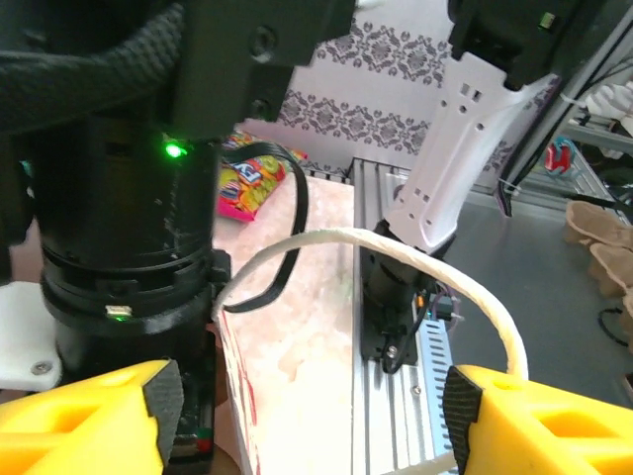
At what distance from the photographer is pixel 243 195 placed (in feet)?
1.79

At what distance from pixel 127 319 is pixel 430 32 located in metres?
0.62

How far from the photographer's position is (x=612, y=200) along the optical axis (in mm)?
858

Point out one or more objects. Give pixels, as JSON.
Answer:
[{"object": "white cord handle", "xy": [396, 248]}]

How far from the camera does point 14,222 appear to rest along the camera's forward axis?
0.299 feet

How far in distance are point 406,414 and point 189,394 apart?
34.8cm

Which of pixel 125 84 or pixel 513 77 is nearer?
pixel 125 84

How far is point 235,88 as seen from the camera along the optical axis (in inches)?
3.14

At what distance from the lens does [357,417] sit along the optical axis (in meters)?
0.42

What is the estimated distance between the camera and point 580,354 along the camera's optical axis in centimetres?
53.9

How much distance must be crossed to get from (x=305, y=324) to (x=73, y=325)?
14.71 inches

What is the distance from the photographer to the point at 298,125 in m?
0.71

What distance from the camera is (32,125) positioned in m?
0.08

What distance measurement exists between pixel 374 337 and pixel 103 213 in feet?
1.38

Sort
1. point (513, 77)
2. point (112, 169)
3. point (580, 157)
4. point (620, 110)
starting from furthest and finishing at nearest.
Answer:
1. point (620, 110)
2. point (580, 157)
3. point (513, 77)
4. point (112, 169)

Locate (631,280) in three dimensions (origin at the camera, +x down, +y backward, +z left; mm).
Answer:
(66, -634, -530)

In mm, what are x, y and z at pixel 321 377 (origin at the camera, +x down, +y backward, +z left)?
(155, -442, -14)

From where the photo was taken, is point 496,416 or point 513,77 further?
point 513,77
